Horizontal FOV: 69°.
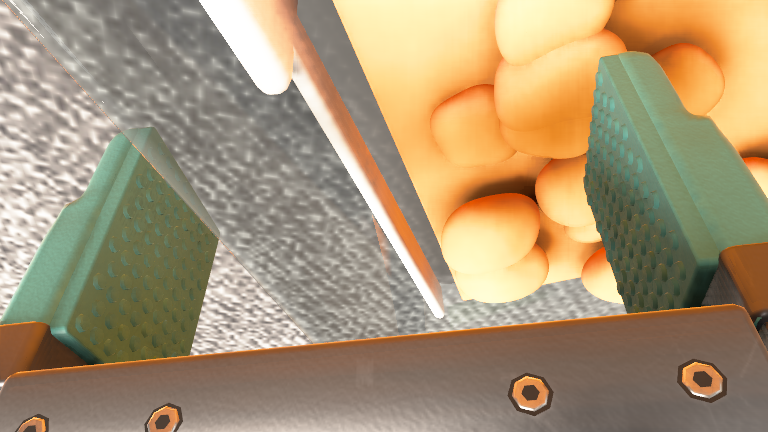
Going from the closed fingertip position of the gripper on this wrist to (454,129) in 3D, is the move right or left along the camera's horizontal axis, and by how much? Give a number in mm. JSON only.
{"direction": "right", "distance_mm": 20}

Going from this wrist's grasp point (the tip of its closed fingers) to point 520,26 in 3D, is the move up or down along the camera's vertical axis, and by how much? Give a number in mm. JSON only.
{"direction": "up", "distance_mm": 29}

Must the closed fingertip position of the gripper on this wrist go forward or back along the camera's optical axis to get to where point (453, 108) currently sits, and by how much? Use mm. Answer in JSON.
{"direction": "forward", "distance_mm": 22}

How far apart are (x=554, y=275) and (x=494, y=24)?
0.398 feet

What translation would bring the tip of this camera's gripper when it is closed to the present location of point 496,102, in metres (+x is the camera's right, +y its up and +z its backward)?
(0.030, 0.016, -0.014)

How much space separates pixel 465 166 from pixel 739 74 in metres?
0.079

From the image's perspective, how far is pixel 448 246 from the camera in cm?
18.2

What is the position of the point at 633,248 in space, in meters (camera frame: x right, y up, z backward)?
(0.047, -0.006, -0.104)

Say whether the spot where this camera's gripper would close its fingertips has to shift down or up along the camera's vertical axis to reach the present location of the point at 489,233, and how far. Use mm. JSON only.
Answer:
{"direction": "down", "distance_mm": 19}

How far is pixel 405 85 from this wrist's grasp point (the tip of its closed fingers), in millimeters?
33

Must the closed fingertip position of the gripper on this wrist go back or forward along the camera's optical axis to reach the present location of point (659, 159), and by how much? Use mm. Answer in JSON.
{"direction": "back", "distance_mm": 41}

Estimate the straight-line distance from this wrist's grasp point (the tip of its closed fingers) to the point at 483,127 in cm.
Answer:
3.7

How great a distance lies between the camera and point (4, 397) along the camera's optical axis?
0.240 ft

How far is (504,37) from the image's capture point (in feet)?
0.430

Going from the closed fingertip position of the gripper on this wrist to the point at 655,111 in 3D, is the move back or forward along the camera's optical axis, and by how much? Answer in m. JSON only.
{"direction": "back", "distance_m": 0.035}

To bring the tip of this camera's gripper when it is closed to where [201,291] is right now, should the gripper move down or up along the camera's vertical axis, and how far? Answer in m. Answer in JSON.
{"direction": "down", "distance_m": 0.032}

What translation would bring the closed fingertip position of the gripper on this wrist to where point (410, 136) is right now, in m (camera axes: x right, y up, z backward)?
(0.009, 0.010, -0.037)

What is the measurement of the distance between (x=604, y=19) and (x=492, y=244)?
0.242ft

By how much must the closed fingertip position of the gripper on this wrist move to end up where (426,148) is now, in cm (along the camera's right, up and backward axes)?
(1.4, 0.7, -4.1)

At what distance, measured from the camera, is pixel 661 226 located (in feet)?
0.283
